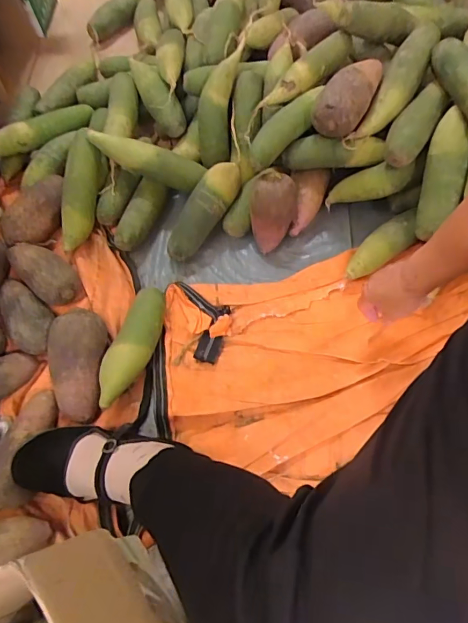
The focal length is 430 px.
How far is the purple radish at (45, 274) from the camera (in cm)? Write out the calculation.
Endpoints: (17, 243), (74, 301)
Physical size ≈ 13.4 cm
Apparent size = √((74 − 17)² + (301 − 243)²) = 81 px
Distance = focal length × physical size ÷ apparent size = 430 × 13.4 ÷ 81 = 71.1 cm
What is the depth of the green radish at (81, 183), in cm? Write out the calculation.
Endpoints: (85, 128), (71, 253)
Physical size ≈ 21.8 cm
Apparent size = √((85 − 71)² + (253 − 128)²) = 126 px
Distance = focal length × physical size ÷ apparent size = 430 × 21.8 ÷ 126 = 74.4 cm
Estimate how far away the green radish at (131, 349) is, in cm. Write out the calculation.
Endpoints: (162, 292), (99, 408)
Physical size ≈ 20.0 cm
Apparent size = √((162 − 99)² + (408 − 292)²) = 132 px
Distance = focal length × physical size ÷ apparent size = 430 × 20.0 ÷ 132 = 65.2 cm
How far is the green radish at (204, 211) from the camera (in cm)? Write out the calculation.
Endpoints: (236, 163), (171, 257)
Physical size ≈ 19.2 cm
Apparent size = √((236 − 171)² + (257 − 163)²) = 114 px
Distance = focal length × physical size ÷ apparent size = 430 × 19.2 ÷ 114 = 72.4 cm
